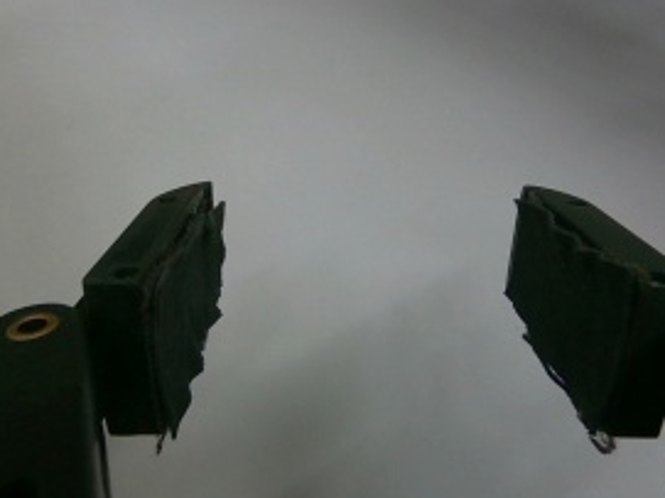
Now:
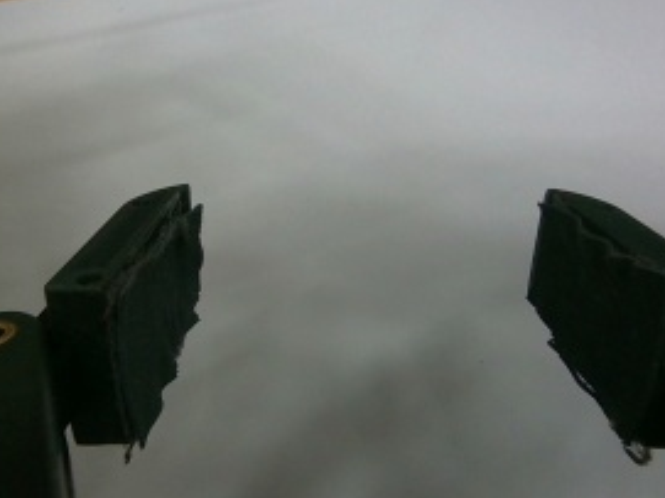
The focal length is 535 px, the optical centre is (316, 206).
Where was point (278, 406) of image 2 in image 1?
[286, 393]
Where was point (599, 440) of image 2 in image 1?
hidden
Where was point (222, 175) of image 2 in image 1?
[221, 126]
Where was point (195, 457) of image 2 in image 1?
[193, 453]
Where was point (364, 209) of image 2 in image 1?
[382, 163]
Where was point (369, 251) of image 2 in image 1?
[387, 211]
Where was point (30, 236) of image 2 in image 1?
[10, 200]
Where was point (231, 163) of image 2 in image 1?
[232, 111]
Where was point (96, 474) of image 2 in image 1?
hidden
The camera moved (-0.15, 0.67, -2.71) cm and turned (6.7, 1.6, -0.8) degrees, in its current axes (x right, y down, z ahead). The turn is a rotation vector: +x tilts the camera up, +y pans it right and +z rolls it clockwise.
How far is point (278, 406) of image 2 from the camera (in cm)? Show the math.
Match in image 1: (286, 393)
Lens distortion: small
Without the rotation = (286, 393) rotated by (-6.7, -1.6, 0.8) degrees = (266, 466)
Disparity in y = 466 - 406 = 60 px
Pixels from centre = 466 - 206 = 260 px
Depth = (focal length * move down - pixels from centre * move ahead) / disparity = (535 * 0.67 - 260 * (-2.71)) / 60 = (358.45 - (-704.6)) / 60 = 1063.05 / 60 = 17.7 cm
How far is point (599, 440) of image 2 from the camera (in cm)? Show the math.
Match in image 1: hidden, so can't triangulate
Depth: about 17.3 cm
